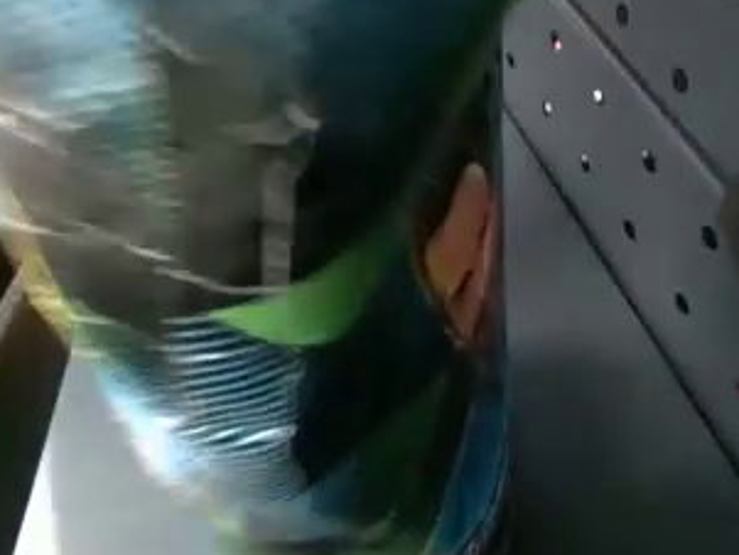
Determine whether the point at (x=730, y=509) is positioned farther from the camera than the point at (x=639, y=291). No
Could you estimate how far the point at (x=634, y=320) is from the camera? 22.6 centimeters
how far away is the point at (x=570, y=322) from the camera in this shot 22.9 centimeters
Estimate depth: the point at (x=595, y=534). 19.4 centimeters
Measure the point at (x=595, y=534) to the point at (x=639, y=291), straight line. 6.8 centimeters
